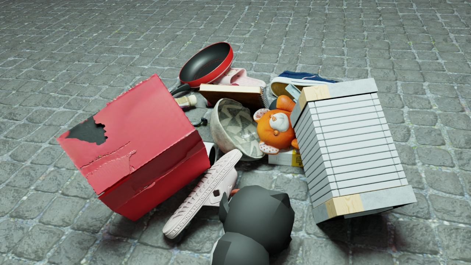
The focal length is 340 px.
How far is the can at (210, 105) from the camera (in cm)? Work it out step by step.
Edge pixels: (206, 105), (238, 84)
Real size parallel to the image plane ≈ 12.1 cm
Apparent size = √((238 - 206)² + (105 - 84)²) = 38 px
Depth = focal length · real size / apparent size = 340 · 12.1 / 38 = 108.3 cm
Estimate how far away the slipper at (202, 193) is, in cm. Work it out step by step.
Edge pixels: (240, 151), (170, 239)
Real size parallel to the image plane ≈ 23.9 cm
Apparent size = √((240 - 170)² + (239 - 151)²) = 112 px
Depth = focal length · real size / apparent size = 340 · 23.9 / 112 = 72.6 cm
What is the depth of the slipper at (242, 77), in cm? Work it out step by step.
Edge pixels: (213, 82), (266, 85)
Real size parallel to the image plane ≈ 17.8 cm
Apparent size = √((266 - 213)² + (85 - 82)²) = 53 px
Depth = focal length · real size / apparent size = 340 · 17.8 / 53 = 114.2 cm
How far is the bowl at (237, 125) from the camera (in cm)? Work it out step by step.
Edge pixels: (240, 103), (240, 160)
Real size parallel to the image plane ≈ 14.5 cm
Apparent size = 160 - 103 = 57 px
Depth = focal length · real size / apparent size = 340 · 14.5 / 57 = 86.5 cm
